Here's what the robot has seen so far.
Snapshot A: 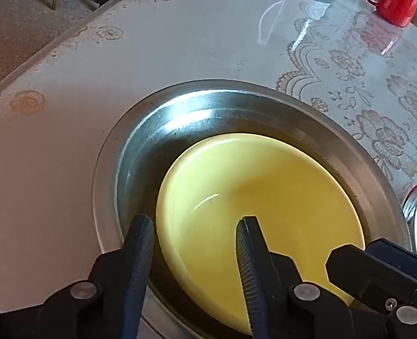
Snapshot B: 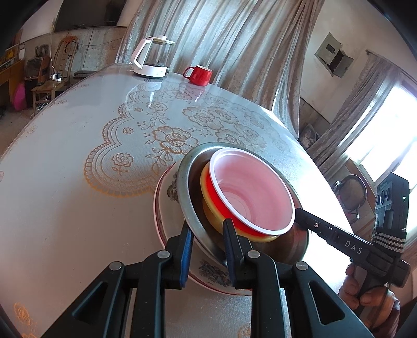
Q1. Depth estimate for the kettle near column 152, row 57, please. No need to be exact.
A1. 128 centimetres.

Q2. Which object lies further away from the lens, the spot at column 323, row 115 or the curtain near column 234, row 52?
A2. The spot at column 323, row 115.

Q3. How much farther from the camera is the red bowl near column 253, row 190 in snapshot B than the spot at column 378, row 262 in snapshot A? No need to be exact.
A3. 7 centimetres.

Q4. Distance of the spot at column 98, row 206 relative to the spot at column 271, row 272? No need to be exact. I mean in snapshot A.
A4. 8 centimetres.

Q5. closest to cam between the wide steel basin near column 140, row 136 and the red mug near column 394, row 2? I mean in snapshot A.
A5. The wide steel basin.

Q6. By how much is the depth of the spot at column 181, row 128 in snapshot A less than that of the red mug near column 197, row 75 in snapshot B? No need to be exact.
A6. 39 centimetres.

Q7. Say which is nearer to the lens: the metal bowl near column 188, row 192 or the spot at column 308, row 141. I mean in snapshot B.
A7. The metal bowl near column 188, row 192.

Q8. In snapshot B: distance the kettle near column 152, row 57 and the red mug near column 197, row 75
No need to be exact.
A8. 126 centimetres.

